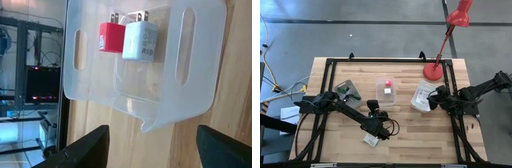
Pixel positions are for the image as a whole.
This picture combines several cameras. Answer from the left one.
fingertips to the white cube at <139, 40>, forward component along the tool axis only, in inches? The white cube at <139, 40> is 5.7 inches ahead.
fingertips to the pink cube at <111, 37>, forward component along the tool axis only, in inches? The pink cube at <111, 37> is 7.9 inches ahead.
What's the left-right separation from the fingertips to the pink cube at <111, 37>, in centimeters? 5.0 centimeters to the left, roughly.
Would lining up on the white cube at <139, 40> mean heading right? no
